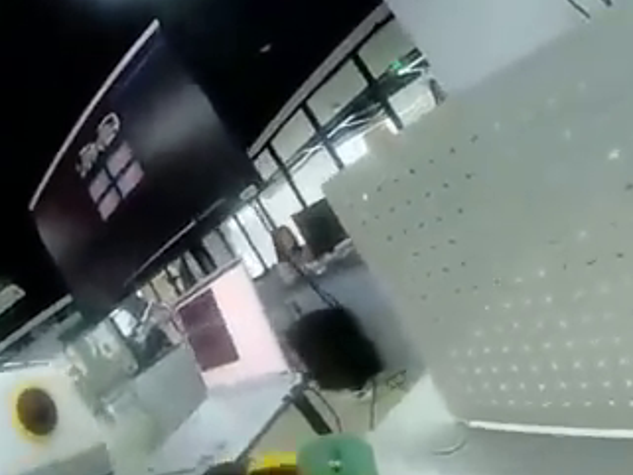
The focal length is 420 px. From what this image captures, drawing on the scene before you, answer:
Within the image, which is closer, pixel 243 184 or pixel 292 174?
pixel 243 184

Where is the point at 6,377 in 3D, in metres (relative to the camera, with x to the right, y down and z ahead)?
(-0.136, 0.055, 0.137)

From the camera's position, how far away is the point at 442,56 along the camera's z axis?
8.626 ft

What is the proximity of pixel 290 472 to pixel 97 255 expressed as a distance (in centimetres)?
76.3

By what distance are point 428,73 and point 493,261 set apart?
3.67 metres

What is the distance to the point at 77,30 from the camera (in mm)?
2084

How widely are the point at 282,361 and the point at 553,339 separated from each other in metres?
0.49

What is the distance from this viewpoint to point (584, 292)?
0.968ft

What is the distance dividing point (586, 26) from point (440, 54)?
9.097 ft

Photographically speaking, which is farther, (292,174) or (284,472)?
(292,174)

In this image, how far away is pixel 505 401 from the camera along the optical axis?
42.0 cm

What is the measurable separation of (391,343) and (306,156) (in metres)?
3.20

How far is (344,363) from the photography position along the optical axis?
2.69 m

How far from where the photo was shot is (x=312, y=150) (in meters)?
5.13

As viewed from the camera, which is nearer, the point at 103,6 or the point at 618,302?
the point at 618,302

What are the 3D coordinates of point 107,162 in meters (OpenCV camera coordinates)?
(-0.387, -0.148, 0.699)

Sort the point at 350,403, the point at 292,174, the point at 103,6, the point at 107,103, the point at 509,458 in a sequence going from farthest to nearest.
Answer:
the point at 292,174, the point at 350,403, the point at 103,6, the point at 107,103, the point at 509,458

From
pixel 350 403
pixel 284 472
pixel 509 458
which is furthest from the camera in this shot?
pixel 350 403

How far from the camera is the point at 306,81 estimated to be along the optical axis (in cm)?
446.3

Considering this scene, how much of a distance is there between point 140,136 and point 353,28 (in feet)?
11.81

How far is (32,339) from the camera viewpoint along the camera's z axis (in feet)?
15.59

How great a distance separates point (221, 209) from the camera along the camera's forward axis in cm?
62.4

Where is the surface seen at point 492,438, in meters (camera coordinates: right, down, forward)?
(0.218, 0.246, 0.441)
